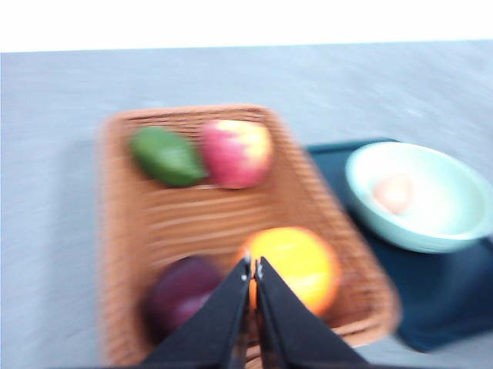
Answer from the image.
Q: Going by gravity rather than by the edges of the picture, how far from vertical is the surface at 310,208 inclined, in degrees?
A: 23°.
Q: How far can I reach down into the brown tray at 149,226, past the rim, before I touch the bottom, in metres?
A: 0.05 m.
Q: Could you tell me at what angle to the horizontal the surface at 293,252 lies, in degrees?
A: 4°.
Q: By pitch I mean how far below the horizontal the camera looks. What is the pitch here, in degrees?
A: 44°.
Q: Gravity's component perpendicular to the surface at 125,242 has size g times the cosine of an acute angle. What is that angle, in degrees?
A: 75°.
